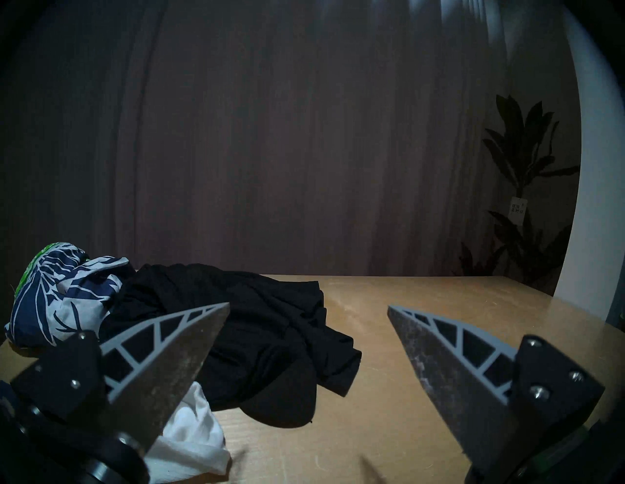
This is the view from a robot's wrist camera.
The z-distance from the camera to point column 265, row 271 is 42.7 inches.
The range from the camera to point column 112, row 86 is 28.1 inches.
The picture puts point column 529, row 115 at a depth of 34.5 inches.
Measured point to point, point column 542, row 245 and point column 265, row 271 are 54.5 inches apart.
A string stretched from point column 529, row 115 to point column 408, row 213 would measure 29.4 inches.
